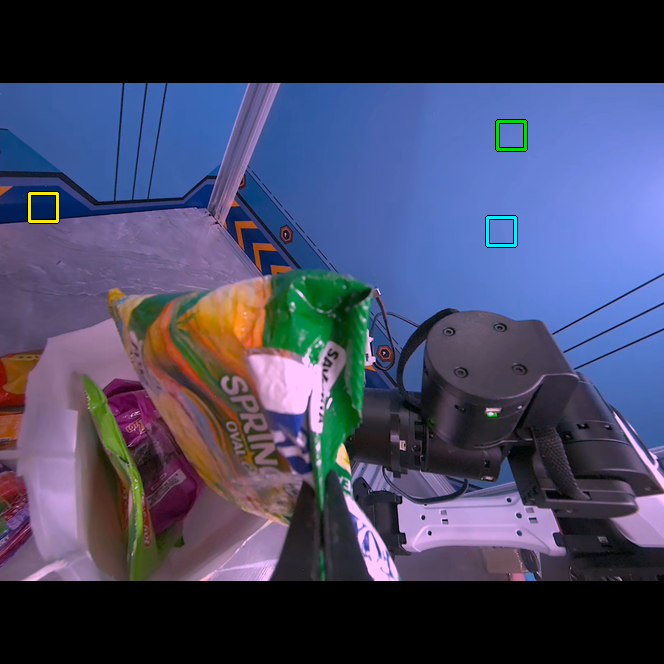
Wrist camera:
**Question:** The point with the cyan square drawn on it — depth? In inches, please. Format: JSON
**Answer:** {"result_in": 20.1}

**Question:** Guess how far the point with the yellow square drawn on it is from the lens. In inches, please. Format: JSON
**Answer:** {"result_in": 19.3}

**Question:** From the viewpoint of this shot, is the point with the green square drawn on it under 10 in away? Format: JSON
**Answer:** {"result": false}

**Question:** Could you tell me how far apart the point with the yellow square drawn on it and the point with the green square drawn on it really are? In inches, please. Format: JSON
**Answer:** {"result_in": 32.6}

